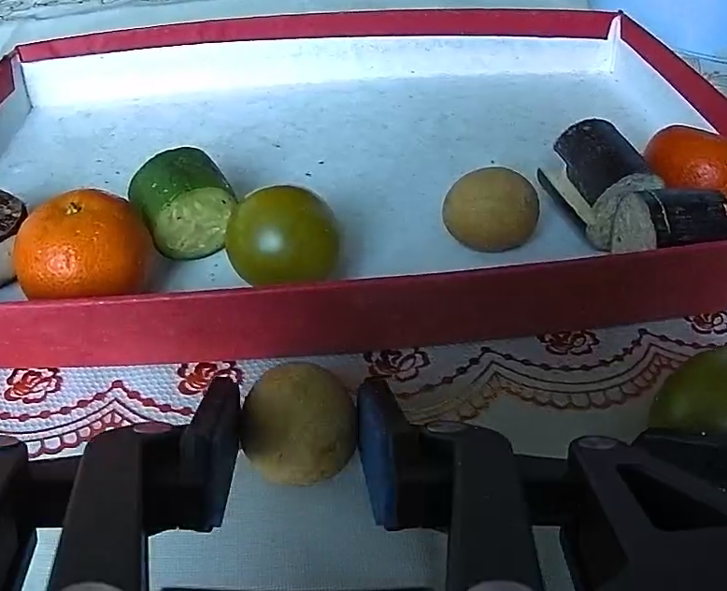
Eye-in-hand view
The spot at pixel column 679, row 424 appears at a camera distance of 15 centimetres.
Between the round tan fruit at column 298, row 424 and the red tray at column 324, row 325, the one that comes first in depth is the round tan fruit.
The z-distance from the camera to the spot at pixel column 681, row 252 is 18 centimetres.
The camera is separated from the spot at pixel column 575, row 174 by 22 centimetres.
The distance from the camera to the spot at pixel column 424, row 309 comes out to 18 centimetres.
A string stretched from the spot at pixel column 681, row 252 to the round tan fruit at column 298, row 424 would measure 12 centimetres.
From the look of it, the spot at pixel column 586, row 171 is 22 centimetres from the camera.
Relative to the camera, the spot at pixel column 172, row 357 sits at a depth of 19 centimetres.
